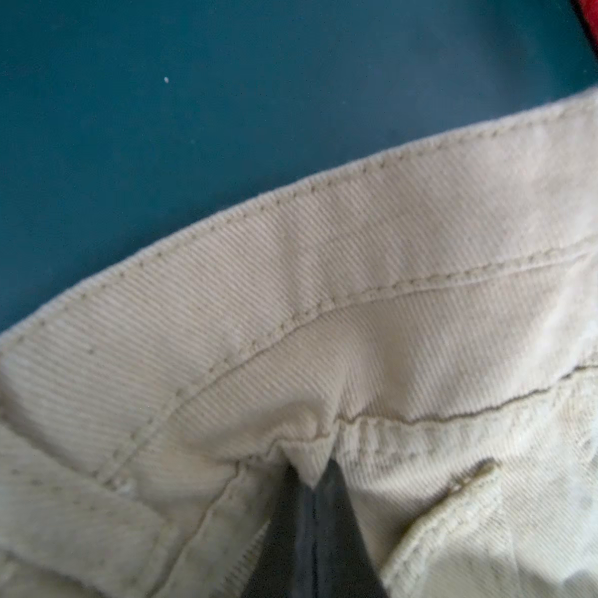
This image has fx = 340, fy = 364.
If the gripper is at the image centre, which way, right or left, must it move in the image to get away from the sewn patch pocket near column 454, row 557?
=> Left.
To protect a centred gripper from the sewn patch pocket, on which side should a bumper pad go, left or right?
=> Right.
